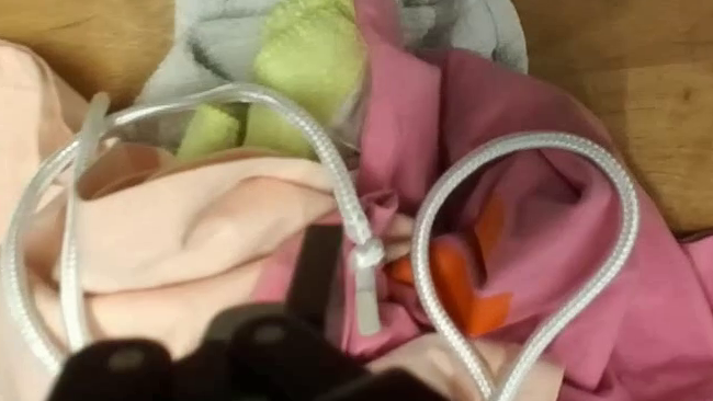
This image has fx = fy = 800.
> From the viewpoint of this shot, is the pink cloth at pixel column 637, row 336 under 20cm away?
No.
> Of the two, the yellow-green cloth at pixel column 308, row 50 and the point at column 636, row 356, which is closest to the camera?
The yellow-green cloth at pixel column 308, row 50.
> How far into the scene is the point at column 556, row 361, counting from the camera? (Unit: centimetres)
~32.9cm.
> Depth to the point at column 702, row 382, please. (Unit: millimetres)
~354mm.
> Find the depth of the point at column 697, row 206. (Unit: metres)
~0.340m.
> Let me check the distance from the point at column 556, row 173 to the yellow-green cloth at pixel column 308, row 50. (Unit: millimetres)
~101mm.
